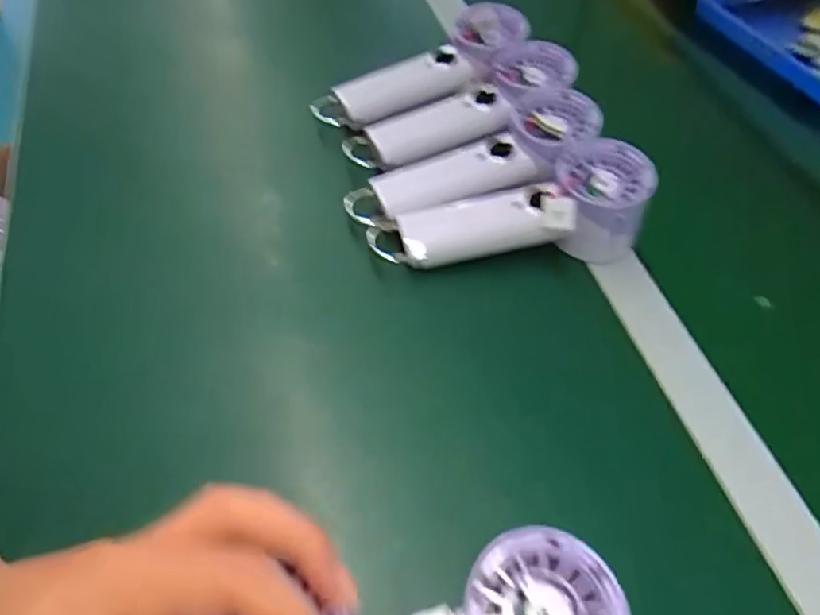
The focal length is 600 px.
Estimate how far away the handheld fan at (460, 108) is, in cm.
47.3
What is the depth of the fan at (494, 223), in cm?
42.2
